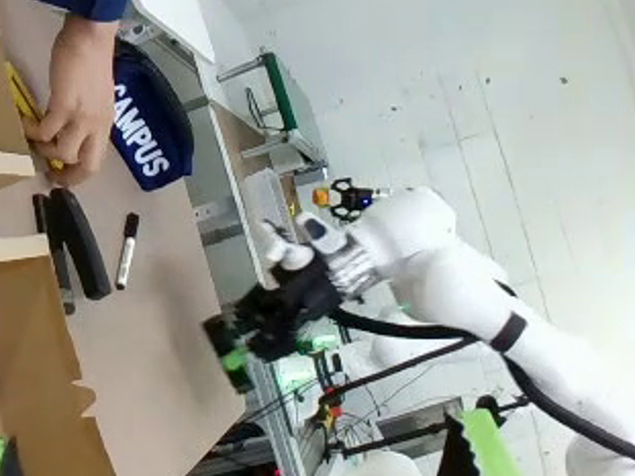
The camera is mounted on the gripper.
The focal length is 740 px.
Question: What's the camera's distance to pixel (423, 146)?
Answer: Approximately 3.7 metres.

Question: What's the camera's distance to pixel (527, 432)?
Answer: Approximately 3.5 metres.

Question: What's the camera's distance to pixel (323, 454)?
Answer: Approximately 2.5 metres.

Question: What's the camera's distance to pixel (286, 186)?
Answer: Approximately 2.4 metres.

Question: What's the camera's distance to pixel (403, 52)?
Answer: Approximately 3.7 metres.

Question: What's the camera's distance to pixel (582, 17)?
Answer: Approximately 3.6 metres.

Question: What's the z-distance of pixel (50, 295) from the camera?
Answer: Approximately 0.5 metres.

